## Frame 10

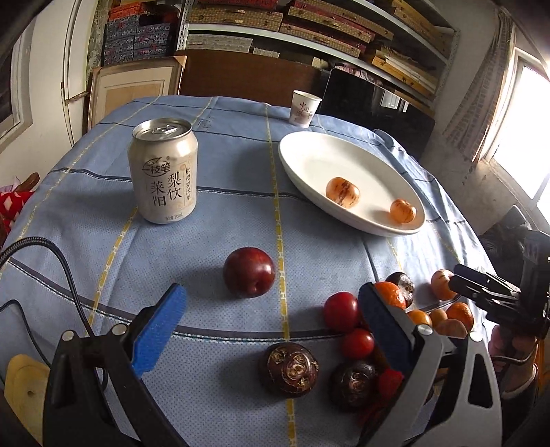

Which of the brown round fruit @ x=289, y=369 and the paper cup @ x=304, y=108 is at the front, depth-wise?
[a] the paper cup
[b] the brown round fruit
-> b
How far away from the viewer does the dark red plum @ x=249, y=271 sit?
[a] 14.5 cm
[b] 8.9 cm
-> a
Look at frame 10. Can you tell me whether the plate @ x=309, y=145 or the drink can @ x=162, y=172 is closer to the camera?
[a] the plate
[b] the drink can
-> b
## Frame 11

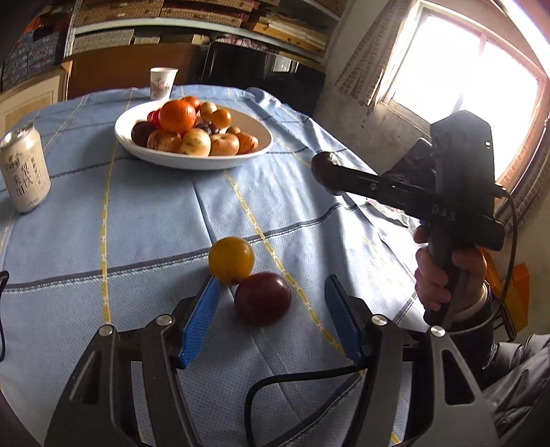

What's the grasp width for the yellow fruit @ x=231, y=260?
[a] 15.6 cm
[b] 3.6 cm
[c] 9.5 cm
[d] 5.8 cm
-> b
